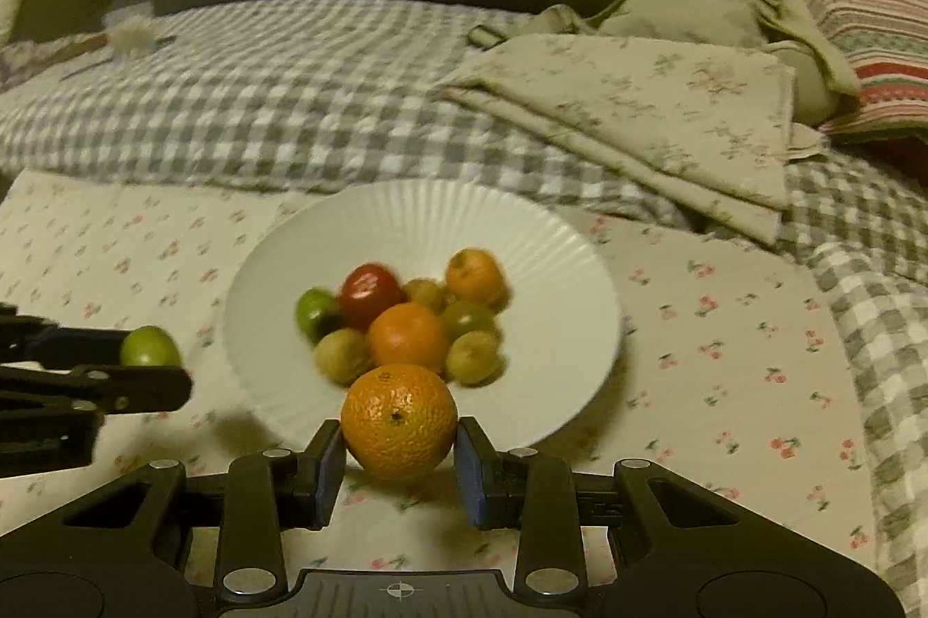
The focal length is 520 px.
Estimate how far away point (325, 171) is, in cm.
40.0
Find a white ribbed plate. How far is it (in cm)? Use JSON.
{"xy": [560, 325], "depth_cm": 27.1}
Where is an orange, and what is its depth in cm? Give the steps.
Location: (399, 416)
Endpoints: (374, 370), (426, 474)
Apparent size = sqrt((426 - 374)**2 + (474 - 370)**2) = 116 px
True size ~ 3.2 cm
Depth = focal length * true size / apparent size = 520 * 3.2 / 116 = 14.3 cm
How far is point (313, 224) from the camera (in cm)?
32.8
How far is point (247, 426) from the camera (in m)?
0.264
